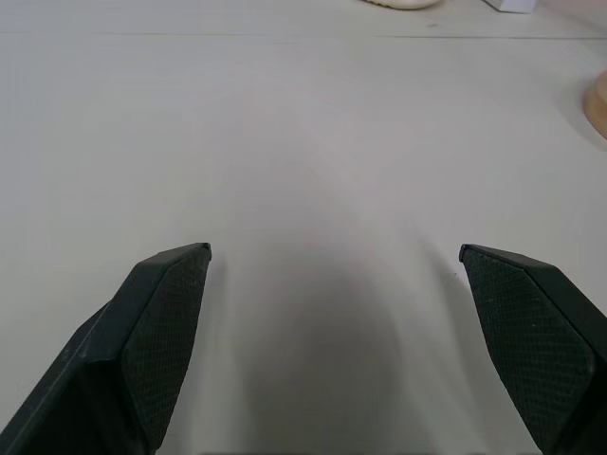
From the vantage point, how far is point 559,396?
61 millimetres

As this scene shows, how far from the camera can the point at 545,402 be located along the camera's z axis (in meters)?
0.063

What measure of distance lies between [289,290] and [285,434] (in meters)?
0.040

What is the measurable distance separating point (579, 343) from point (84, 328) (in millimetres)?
82

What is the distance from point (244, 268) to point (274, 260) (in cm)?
1.0

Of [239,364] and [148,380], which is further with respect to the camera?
[239,364]

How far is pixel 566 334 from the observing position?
0.204 feet

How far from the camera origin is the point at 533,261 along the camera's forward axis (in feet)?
0.264

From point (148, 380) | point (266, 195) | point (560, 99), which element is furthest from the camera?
point (560, 99)

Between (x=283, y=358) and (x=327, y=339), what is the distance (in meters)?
0.014

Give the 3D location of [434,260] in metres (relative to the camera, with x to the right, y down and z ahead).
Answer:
(0.044, 0.011, 0.126)

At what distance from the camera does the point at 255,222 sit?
0.131 m

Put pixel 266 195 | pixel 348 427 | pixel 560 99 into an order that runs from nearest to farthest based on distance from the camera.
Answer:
pixel 348 427 → pixel 266 195 → pixel 560 99

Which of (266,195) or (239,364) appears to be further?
(266,195)

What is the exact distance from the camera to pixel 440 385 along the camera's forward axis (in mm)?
98

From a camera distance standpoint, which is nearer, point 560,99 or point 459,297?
point 459,297

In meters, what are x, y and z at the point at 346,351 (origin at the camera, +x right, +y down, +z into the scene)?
(0.012, 0.034, 0.102)

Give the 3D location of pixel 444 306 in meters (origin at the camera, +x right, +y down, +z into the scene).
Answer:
(0.043, 0.024, 0.114)

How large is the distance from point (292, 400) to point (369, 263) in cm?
5.0

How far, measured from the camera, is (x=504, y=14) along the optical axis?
320mm

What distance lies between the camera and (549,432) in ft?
0.204

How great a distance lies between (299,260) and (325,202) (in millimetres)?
30

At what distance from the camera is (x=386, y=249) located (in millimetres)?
127
